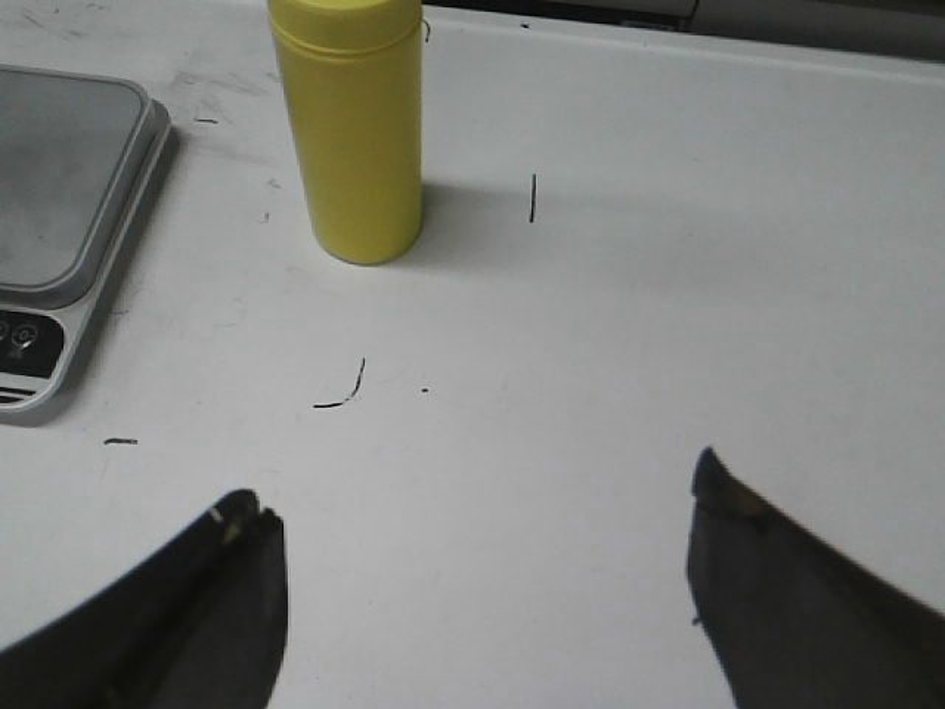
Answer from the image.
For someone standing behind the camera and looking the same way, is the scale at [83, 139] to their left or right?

Left.

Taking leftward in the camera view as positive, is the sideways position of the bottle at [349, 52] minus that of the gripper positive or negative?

Positive.

